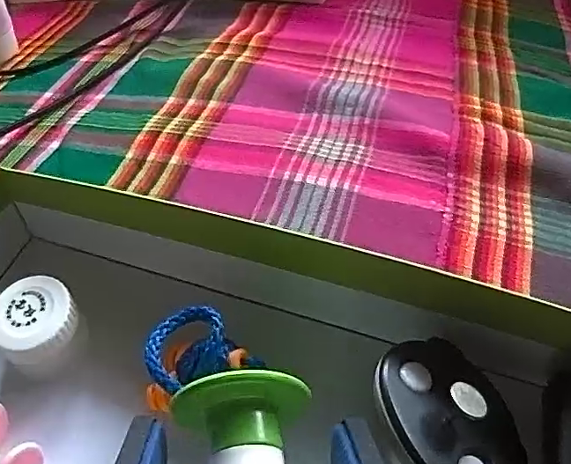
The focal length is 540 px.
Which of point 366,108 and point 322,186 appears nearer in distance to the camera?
point 322,186

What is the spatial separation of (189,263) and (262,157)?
64mm

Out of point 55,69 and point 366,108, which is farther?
point 55,69

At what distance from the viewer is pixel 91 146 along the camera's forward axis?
217 millimetres

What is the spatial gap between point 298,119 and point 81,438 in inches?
5.93

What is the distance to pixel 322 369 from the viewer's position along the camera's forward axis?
145 mm

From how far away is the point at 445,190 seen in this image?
0.638 feet

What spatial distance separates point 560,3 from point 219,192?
297 mm

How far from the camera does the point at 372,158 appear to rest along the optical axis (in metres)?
0.205

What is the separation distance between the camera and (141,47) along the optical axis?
0.911ft

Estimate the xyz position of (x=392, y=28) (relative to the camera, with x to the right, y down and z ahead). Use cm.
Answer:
(6.0, -11.4, 28.4)

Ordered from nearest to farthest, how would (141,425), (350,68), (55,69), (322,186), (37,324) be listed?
(141,425), (37,324), (322,186), (350,68), (55,69)

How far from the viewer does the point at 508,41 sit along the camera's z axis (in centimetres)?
27.8

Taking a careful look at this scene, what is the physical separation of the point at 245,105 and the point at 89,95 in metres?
0.082

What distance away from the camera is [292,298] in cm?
15.0

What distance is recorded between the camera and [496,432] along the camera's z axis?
114 millimetres

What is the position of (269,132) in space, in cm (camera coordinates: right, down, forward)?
(-0.6, -4.0, 21.7)

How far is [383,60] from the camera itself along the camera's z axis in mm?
258

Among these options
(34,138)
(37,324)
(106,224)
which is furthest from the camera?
(34,138)

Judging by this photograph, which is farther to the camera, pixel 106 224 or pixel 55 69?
pixel 55 69

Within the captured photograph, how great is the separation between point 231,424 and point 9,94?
0.236 metres

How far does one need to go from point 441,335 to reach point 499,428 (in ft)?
0.098

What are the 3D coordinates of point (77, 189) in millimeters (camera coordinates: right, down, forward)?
(-61, -14, 153)
